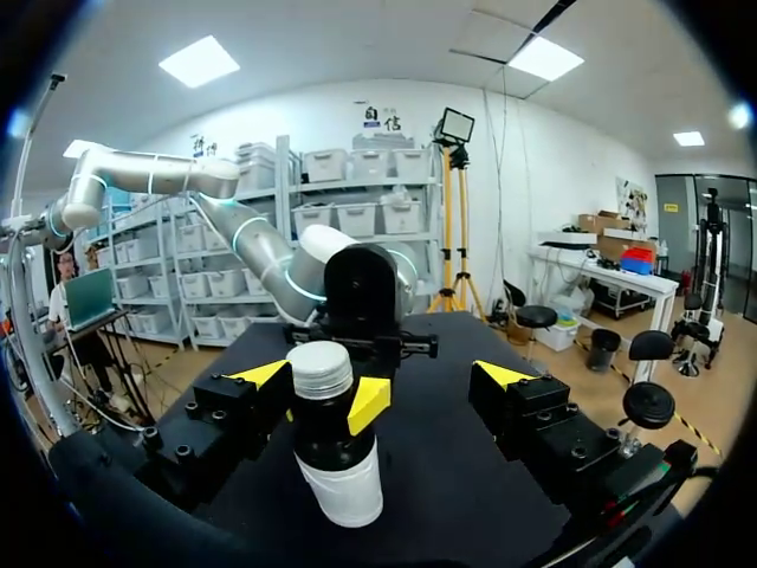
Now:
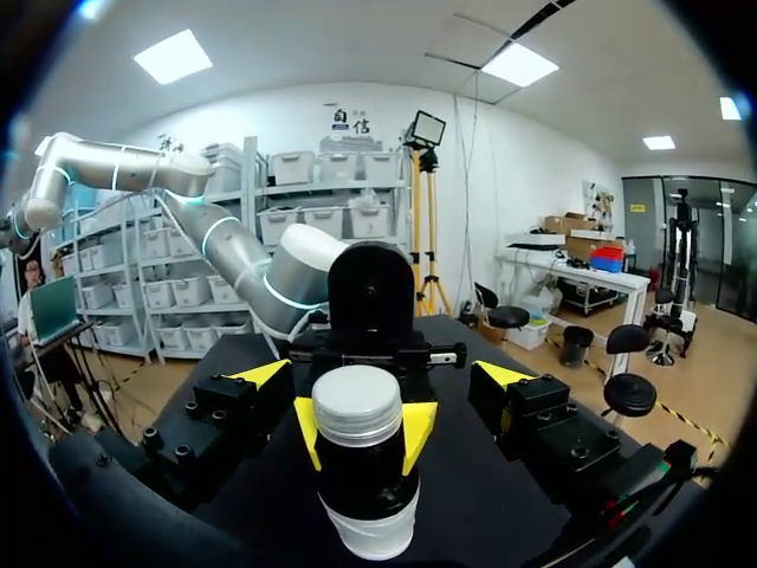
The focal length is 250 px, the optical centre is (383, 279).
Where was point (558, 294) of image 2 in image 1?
[590, 295]
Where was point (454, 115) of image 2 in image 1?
[485, 110]
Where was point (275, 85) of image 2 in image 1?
[304, 85]
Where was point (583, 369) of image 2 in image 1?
[609, 375]
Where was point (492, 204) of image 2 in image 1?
[525, 201]
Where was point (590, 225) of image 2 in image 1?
[623, 224]
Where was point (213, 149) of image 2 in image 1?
[246, 148]
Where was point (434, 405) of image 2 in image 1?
[387, 381]
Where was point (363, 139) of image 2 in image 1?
[395, 135]
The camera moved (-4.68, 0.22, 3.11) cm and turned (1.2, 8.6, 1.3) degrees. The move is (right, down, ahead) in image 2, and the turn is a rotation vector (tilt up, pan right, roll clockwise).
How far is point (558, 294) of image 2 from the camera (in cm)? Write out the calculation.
In image 1: (590, 295)
Lens distortion: too large to triangulate
Depth ≈ 240.6 cm
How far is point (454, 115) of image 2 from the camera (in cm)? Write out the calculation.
In image 1: (485, 110)
Lens distortion: too large to triangulate
Depth ≈ 215.0 cm
